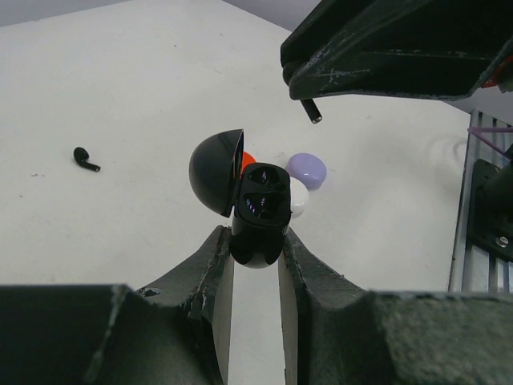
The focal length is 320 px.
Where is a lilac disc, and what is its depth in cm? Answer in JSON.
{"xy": [305, 168], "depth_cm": 37.4}
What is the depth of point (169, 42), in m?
0.551
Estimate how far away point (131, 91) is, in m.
0.435
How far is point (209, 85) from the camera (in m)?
0.488
